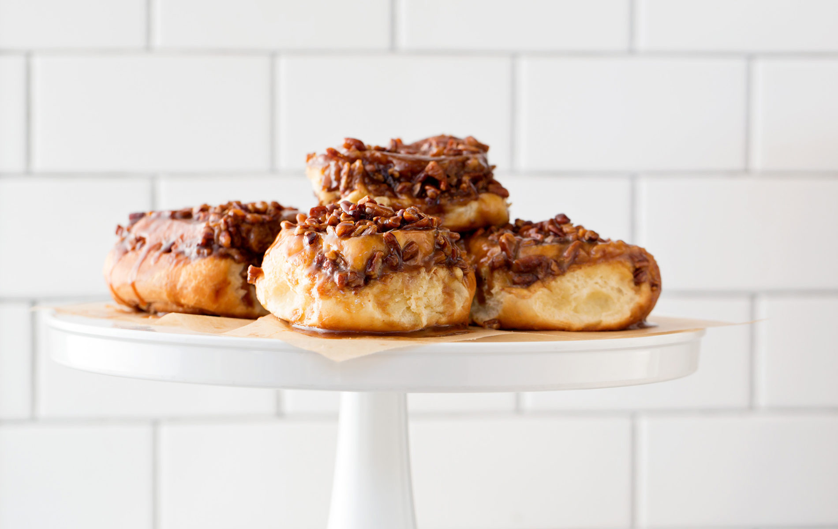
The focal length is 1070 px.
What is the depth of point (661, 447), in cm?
74.4
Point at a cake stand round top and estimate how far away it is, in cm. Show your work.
Pixel: (378, 366)
Opposite edges: (51, 352), (695, 366)
Size in the image = √((695 - 51)² + (366 - 352)²) = 644 px
Physical size ≈ 22.6 cm
Distance = focal length × physical size / size in the image = 1070 × 22.6 / 644 = 37.5 cm
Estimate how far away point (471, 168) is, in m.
0.488
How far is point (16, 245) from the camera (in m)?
0.719
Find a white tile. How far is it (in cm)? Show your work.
Pixel: (133, 393)
Opposite edges: (38, 383), (274, 408)
Size in the image = √((274 - 38)² + (408 - 383)²) = 237 px
Physical size ≈ 16.1 cm
Distance = focal length × physical size / size in the image = 1070 × 16.1 / 237 = 72.7 cm
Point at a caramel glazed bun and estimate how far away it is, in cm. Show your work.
Pixel: (365, 270)
Opposite edges: (251, 267), (473, 275)
Size in the image = √((473 - 251)² + (275 - 267)²) = 222 px
Physical size ≈ 8.7 cm
Distance = focal length × physical size / size in the image = 1070 × 8.7 / 222 = 41.9 cm
